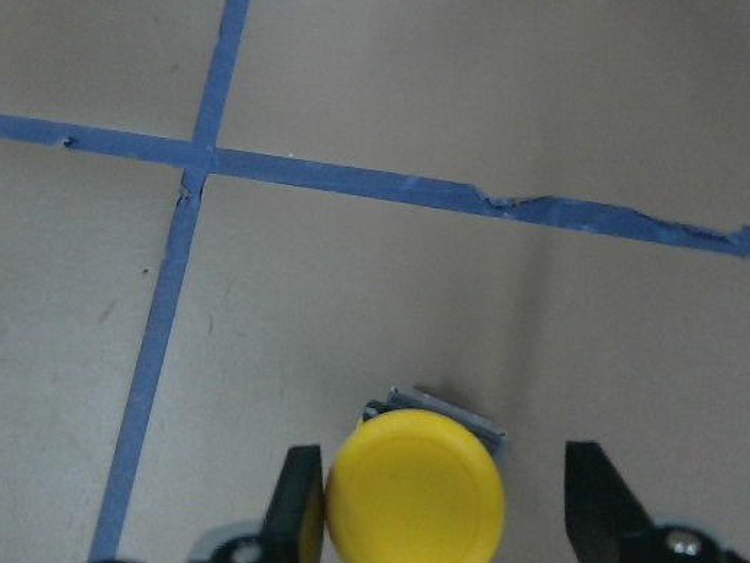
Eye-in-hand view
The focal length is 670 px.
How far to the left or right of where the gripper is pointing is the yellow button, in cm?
left 0.7
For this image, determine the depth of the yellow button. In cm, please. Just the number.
16.1
